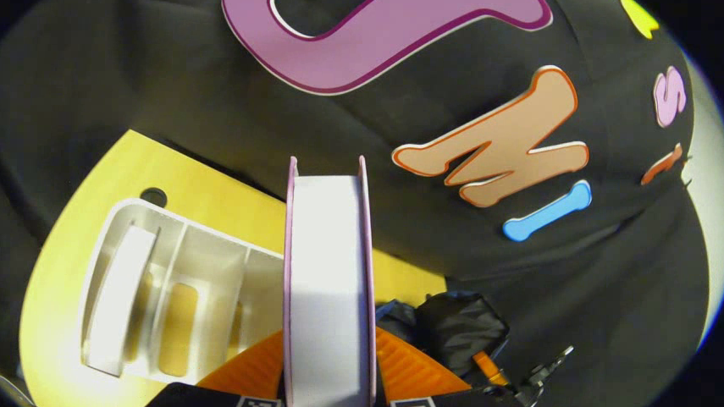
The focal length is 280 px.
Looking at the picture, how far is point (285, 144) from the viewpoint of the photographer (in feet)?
1.427

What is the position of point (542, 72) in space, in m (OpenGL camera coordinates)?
(0.230, 0.189, -0.246)

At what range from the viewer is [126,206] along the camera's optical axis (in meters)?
0.212

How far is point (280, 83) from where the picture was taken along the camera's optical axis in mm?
323

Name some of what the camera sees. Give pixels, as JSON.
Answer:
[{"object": "white plastic slotted bookshelf", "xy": [165, 297]}, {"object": "yellow wooden bench", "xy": [64, 331]}]

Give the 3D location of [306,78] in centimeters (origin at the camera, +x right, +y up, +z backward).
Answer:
(-6.2, 17.1, -28.7)

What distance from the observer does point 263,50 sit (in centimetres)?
26.5

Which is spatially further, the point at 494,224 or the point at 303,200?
the point at 494,224

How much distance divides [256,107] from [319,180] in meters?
0.315

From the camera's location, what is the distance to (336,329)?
0.094 meters

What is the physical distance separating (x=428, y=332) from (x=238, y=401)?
23.32 inches

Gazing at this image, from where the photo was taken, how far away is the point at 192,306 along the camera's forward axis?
351mm

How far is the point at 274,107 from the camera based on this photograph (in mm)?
363

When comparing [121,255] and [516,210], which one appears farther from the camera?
[516,210]

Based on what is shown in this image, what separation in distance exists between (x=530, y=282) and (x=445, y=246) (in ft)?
2.206

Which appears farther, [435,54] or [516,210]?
[516,210]

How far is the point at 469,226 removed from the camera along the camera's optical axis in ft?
2.136

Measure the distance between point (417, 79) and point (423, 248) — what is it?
0.541 metres
